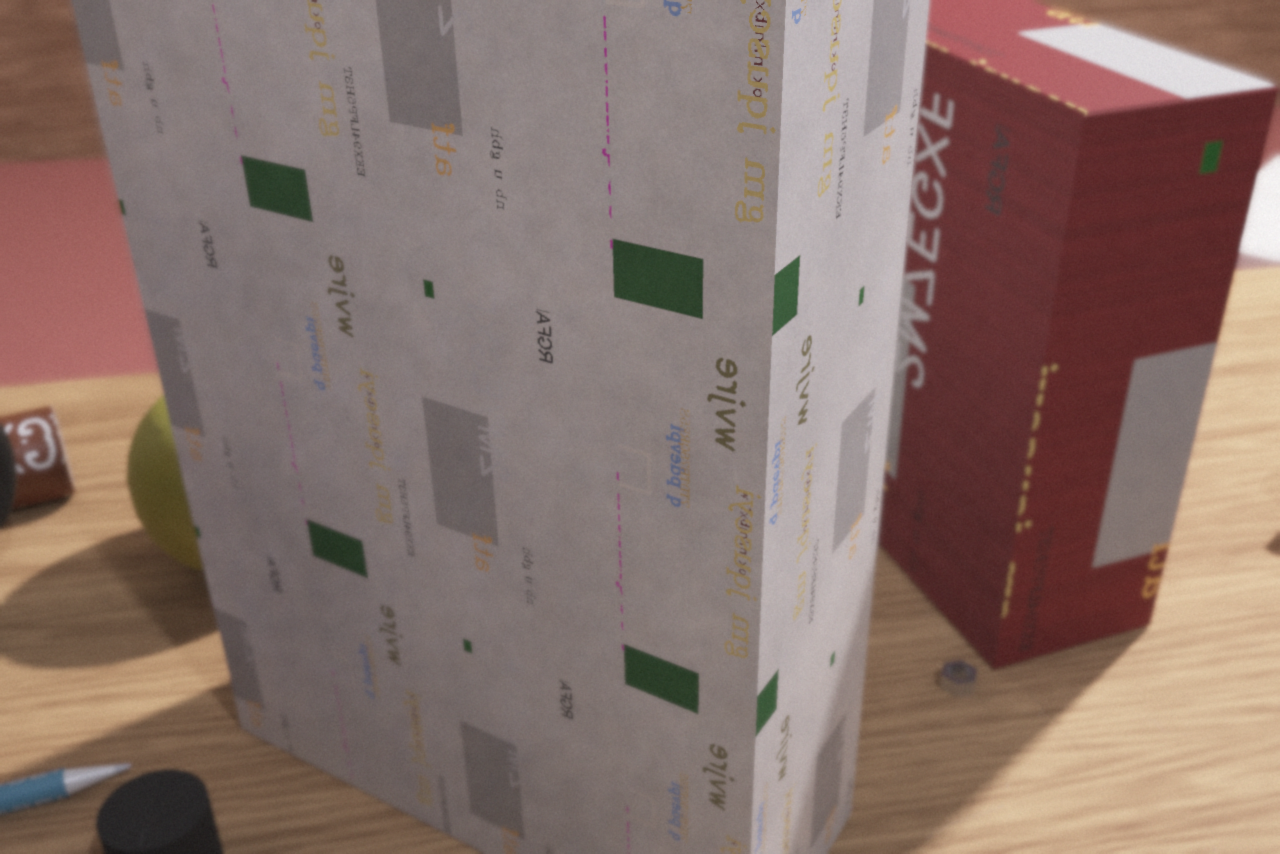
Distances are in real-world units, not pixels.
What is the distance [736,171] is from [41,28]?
10.089 feet

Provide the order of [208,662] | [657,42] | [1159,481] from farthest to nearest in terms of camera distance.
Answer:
[208,662]
[1159,481]
[657,42]

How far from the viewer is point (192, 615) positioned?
0.406 metres

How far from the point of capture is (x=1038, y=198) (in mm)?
315

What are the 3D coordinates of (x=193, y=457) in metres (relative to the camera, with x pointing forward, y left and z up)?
(0.312, 0.108, -0.007)

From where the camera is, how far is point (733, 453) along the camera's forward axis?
22.0 centimetres

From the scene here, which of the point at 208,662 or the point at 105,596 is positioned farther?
the point at 105,596

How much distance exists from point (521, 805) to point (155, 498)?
0.533 ft

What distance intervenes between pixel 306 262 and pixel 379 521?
60 mm

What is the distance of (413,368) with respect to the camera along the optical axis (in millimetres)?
254

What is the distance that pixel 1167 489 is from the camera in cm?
36.6

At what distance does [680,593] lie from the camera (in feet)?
0.797

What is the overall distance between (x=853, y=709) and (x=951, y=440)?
10.1 cm

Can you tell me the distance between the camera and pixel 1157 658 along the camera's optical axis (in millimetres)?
382

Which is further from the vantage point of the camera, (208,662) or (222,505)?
(208,662)

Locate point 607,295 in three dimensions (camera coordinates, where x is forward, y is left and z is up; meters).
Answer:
(0.220, 0.006, 0.023)

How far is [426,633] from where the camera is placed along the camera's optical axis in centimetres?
29.3

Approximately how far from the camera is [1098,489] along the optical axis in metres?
0.356

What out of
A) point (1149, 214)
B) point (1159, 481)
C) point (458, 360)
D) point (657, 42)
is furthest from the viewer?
point (1159, 481)

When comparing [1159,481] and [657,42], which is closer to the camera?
[657,42]

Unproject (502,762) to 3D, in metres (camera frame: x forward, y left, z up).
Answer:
(0.300, 0.032, -0.078)

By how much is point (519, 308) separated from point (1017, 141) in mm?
152

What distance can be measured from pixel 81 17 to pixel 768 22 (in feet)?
0.510
